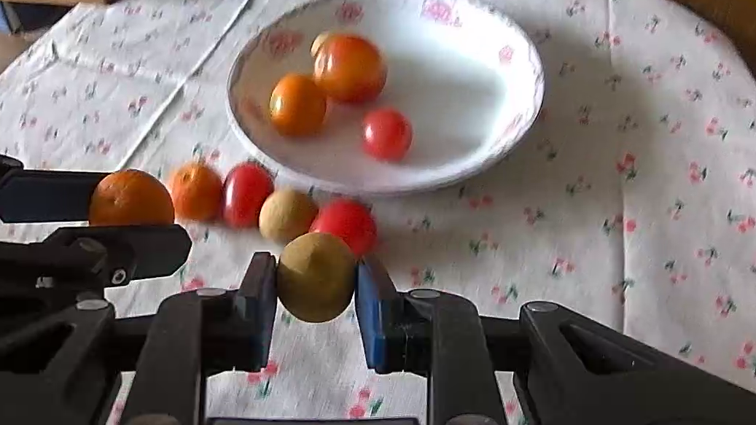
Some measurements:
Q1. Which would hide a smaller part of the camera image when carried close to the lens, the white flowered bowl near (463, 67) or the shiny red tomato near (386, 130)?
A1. The shiny red tomato

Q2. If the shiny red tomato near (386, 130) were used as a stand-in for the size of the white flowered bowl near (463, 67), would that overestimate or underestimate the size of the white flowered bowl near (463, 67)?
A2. Underestimate

